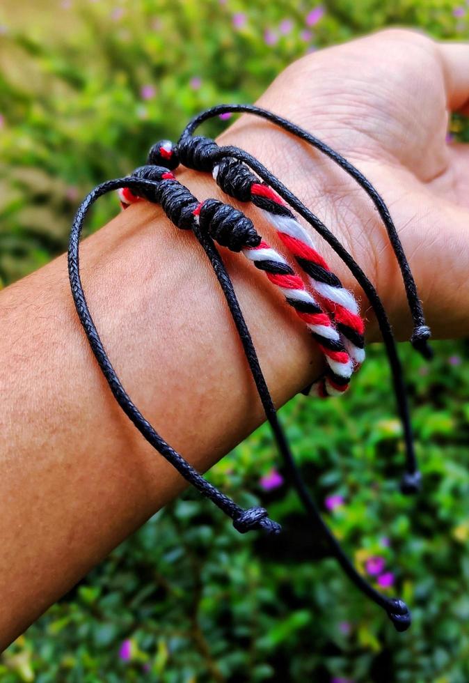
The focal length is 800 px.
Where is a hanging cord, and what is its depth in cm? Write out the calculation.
Location: (248, 346)
Endpoints: (158, 144), (398, 628)
Apparent size = √((398 - 158)² + (628 - 144)²) = 540 px
True size ≈ 11.9 cm
Depth = focal length · true size / apparent size = 800 · 11.9 / 540 = 17.6 cm
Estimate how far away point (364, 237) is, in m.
0.190
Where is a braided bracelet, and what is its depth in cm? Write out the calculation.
Location: (236, 239)
Endpoints: (169, 147), (399, 628)
Apparent size = √((399 - 169)² + (628 - 147)²) = 533 px
True size ≈ 11.4 cm
Depth = focal length · true size / apparent size = 800 · 11.4 / 533 = 17.1 cm
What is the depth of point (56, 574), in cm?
15.9
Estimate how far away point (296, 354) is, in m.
0.178
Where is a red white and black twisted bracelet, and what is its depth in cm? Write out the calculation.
Location: (307, 502)
Endpoints: (161, 143), (398, 627)
Apparent size = √((398 - 161)² + (627 - 143)²) = 539 px
True size ≈ 12.4 cm
Depth = focal length · true size / apparent size = 800 · 12.4 / 539 = 18.4 cm
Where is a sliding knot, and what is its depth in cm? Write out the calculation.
Location: (168, 195)
Endpoints: (140, 166), (193, 224)
Apparent size = √((193 - 140)² + (224 - 166)²) = 79 px
True size ≈ 1.7 cm
Depth = focal length · true size / apparent size = 800 · 1.7 / 79 = 17.2 cm
